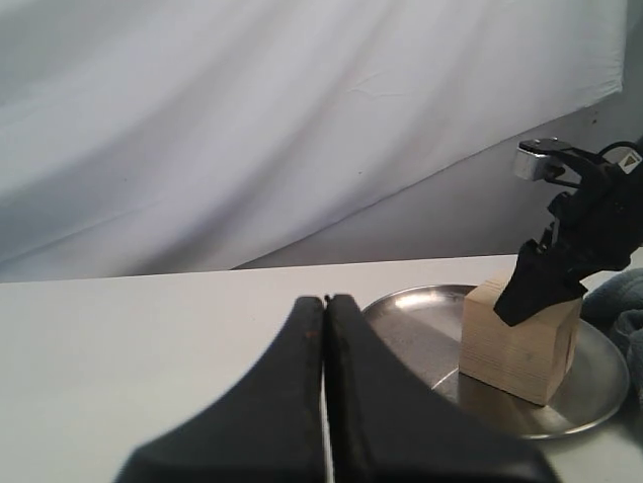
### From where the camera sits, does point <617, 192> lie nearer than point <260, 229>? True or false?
True

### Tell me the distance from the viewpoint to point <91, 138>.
0.626 m

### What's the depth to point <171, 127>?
0.639 m

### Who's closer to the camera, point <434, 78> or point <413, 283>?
Point <413, 283>

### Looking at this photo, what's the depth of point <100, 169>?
0.649 m

